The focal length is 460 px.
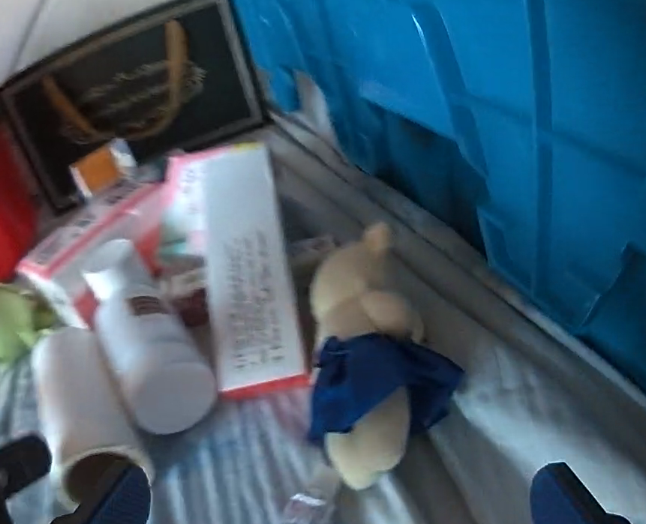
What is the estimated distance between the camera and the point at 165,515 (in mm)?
168

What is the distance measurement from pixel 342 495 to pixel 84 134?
44.7 cm

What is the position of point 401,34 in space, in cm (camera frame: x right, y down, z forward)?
(2.3, -6.9, 12.6)

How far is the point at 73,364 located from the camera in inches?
8.16

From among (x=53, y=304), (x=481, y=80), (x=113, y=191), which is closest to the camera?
(x=481, y=80)

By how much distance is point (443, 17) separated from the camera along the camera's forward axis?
0.105m

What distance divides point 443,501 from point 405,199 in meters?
0.192

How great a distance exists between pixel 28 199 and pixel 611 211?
46.4 centimetres

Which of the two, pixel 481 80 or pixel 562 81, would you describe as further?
pixel 481 80

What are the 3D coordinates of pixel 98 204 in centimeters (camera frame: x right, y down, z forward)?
(-16.8, -4.8, 32.0)

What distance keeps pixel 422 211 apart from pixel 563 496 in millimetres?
211

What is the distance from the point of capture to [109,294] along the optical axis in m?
0.241

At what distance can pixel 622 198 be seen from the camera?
0.253 feet

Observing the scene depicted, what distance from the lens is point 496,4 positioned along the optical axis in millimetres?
85

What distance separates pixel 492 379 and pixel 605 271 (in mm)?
96

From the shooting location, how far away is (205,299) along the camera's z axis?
0.800 ft

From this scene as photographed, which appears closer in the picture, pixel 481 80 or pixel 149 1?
pixel 481 80

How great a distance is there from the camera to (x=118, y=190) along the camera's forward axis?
328 mm

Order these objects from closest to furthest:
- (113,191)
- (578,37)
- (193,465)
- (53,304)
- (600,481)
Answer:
(578,37), (600,481), (193,465), (53,304), (113,191)

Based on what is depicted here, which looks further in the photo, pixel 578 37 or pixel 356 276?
pixel 356 276

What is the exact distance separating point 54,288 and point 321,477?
203 millimetres

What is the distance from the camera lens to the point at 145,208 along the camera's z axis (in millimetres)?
299

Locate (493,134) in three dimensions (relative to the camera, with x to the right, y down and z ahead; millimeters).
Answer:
(43, -34, 110)
